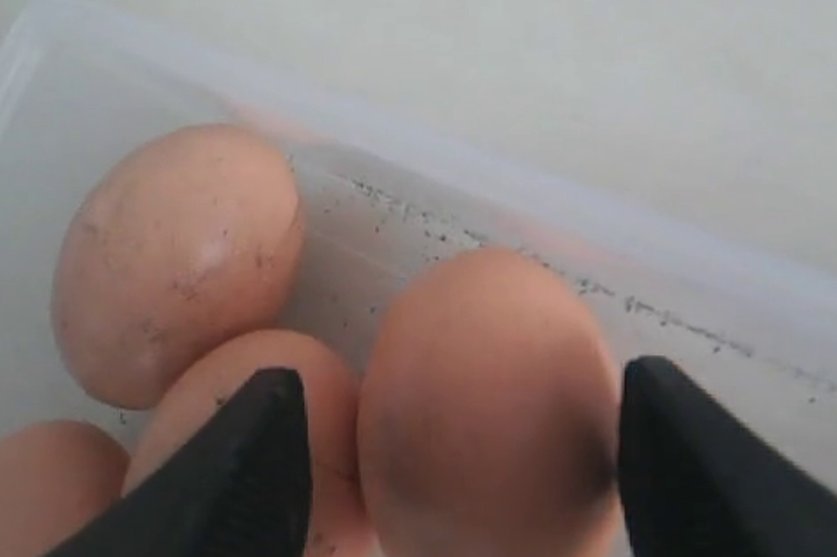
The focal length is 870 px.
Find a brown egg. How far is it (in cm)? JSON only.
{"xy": [179, 253], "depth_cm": 15.7}
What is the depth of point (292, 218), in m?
0.174
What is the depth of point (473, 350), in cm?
12.5
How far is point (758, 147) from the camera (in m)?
0.170
